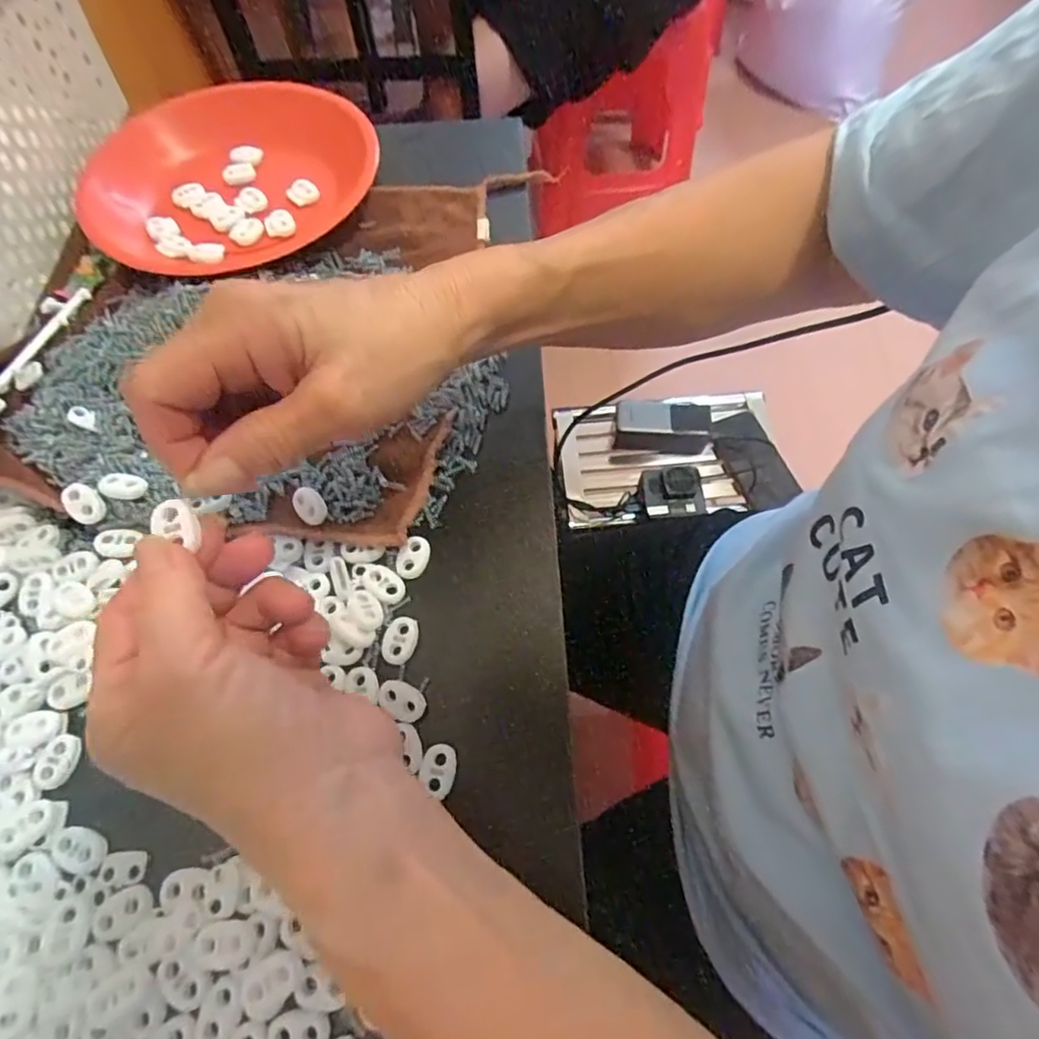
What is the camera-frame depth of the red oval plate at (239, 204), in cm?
40.0
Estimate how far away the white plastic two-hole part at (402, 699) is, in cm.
26.0
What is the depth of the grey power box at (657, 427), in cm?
79.6
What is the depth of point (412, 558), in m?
0.29
